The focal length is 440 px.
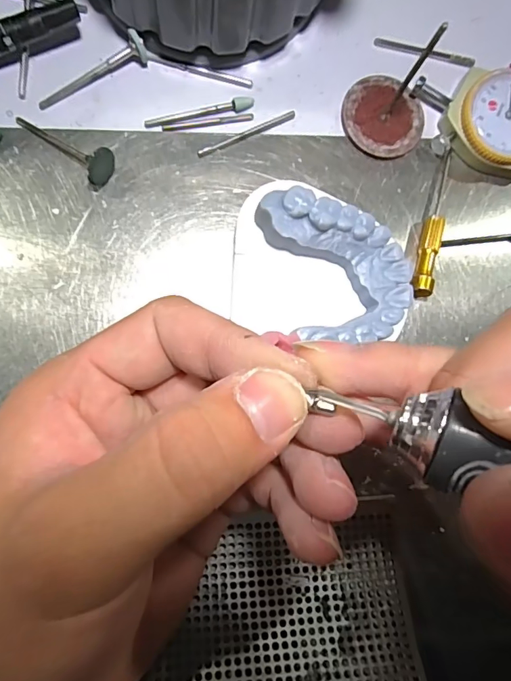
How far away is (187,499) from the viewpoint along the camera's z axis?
0.08m

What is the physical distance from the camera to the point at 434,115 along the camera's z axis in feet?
0.65

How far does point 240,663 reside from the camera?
148mm

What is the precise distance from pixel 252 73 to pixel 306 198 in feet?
0.24

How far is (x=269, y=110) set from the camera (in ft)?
0.62

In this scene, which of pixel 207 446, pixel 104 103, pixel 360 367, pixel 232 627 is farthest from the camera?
pixel 104 103

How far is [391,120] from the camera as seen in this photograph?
0.20m

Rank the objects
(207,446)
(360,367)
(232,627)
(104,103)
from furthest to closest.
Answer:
(104,103), (232,627), (360,367), (207,446)

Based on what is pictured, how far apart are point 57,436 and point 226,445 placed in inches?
1.96

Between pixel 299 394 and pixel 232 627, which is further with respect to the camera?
pixel 232 627

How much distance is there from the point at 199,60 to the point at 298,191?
0.08 m

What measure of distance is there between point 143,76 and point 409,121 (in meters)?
0.11

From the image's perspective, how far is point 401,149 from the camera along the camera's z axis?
19.4cm

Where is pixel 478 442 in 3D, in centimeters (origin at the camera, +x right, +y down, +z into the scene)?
(3.9, 1.8, 7.8)

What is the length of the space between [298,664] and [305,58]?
237 mm

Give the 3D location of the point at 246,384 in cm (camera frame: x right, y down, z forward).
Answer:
(-0.2, 1.0, 9.6)

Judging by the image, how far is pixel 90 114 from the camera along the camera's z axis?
182 mm

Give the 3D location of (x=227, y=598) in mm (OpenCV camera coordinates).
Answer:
(-10, 96, 157)

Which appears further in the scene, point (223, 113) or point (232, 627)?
point (223, 113)

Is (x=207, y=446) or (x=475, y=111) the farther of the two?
(x=475, y=111)

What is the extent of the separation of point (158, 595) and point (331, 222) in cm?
13.3

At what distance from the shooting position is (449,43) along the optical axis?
20.4 cm

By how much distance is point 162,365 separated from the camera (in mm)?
122
